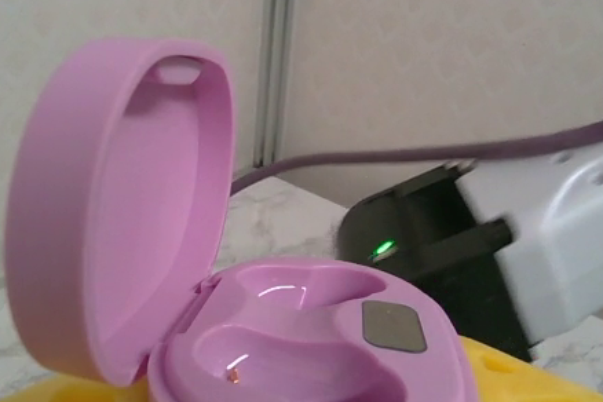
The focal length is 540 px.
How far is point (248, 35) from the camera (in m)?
0.810
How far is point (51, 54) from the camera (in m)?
0.558
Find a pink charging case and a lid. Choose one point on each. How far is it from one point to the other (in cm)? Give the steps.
Pink charging case: at (314, 397), depth ~ 6.6 cm
Lid: at (124, 170), depth ~ 7.2 cm
Gap across the image ~ 3.8 cm
Depth gap = 7.2 - 6.6 = 0.6 cm
Distance = sqrt(gap across the image**2 + depth gap**2) = sqrt(3.8**2 + 0.6**2) = 3.8 cm
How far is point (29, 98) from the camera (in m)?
0.559
